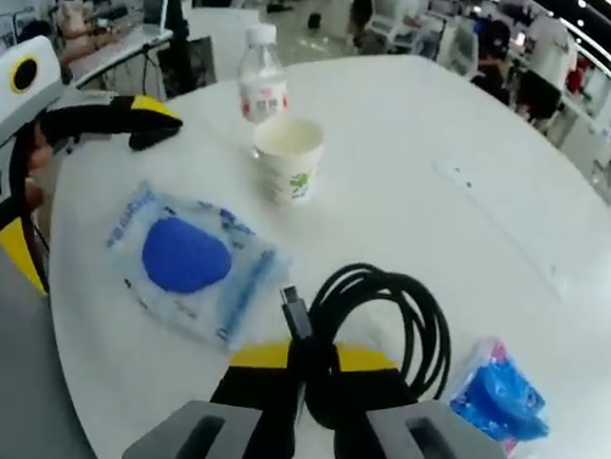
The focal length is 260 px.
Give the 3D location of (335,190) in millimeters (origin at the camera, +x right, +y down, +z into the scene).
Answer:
(36, -47, 308)

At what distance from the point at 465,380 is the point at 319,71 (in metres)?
0.649

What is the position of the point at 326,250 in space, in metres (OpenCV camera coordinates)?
(0.021, 0.021, 0.259)

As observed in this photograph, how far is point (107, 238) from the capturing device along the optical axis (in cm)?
23.8

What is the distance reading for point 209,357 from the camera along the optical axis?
0.192m

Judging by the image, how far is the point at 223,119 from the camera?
39.7 cm

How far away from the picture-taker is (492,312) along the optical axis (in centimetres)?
21.8

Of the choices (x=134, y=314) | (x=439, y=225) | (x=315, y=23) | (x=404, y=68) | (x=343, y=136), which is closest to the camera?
(x=134, y=314)

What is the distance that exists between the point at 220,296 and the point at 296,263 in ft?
0.259

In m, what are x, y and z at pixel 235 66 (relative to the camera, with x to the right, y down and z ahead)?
(-0.531, -1.220, 1.609)

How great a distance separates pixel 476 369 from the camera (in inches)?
6.03

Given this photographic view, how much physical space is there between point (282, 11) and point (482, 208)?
4.993 metres

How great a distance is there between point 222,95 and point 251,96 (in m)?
0.257

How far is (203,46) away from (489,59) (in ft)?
7.241

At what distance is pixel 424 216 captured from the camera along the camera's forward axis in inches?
11.47

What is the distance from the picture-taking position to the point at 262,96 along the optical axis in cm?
25.8

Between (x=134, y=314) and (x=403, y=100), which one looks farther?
(x=403, y=100)

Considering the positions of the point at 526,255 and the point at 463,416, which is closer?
the point at 463,416

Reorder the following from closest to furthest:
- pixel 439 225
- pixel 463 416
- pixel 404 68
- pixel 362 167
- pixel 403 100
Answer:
pixel 463 416 → pixel 439 225 → pixel 362 167 → pixel 403 100 → pixel 404 68

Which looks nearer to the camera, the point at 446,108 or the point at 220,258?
the point at 220,258

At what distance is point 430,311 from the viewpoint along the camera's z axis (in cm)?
14.0

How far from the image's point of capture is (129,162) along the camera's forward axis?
0.335m

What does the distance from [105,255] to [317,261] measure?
0.821 feet
